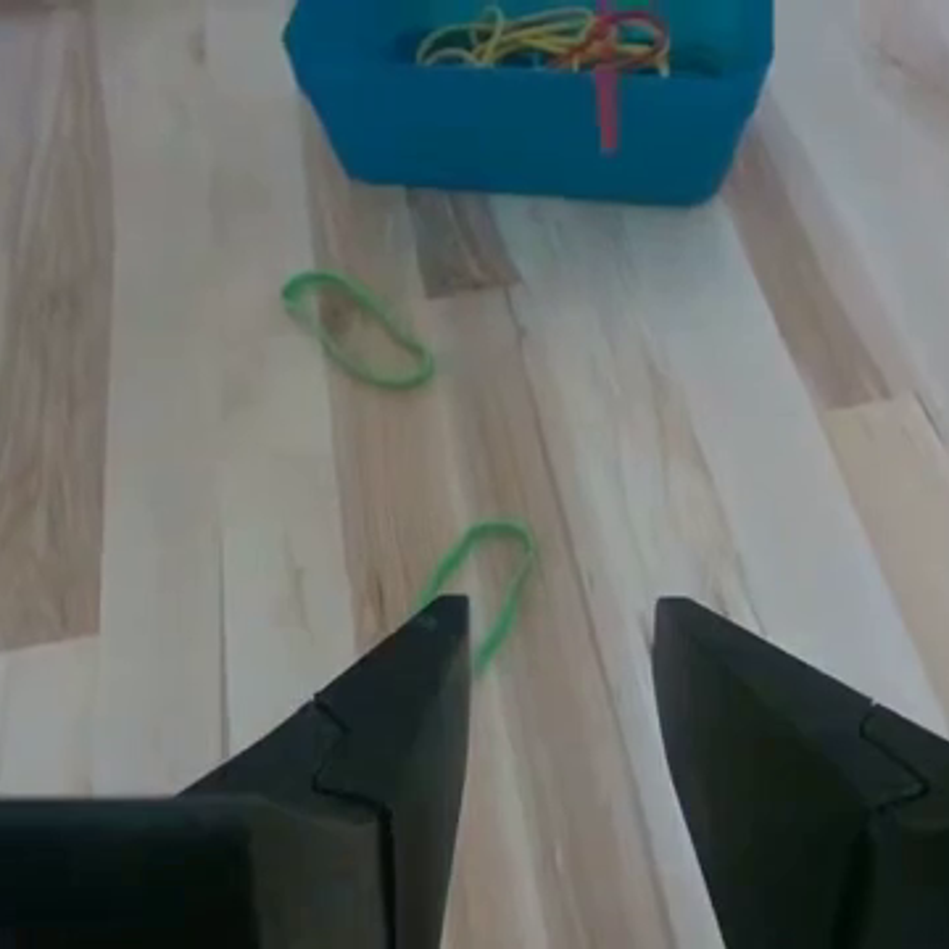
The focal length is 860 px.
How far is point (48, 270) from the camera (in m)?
0.37
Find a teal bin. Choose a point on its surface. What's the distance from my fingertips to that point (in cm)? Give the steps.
Where the fingertips would meet: at (568, 626), depth ≈ 10.9 cm
Teal bin: at (436, 127), depth ≈ 34.2 cm
Forward = object depth - fingertip depth = 34.2 - 10.9 = 23.3 cm
Right of the fingertips ≈ -3.0 cm
Down from the fingertips ≈ -16.0 cm
Total distance = √(forward² + right² + down²) = √(23.3² + (-3.0)² + (-16.0)²) = 28.4 cm
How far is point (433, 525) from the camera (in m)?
0.30
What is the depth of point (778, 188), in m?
0.36
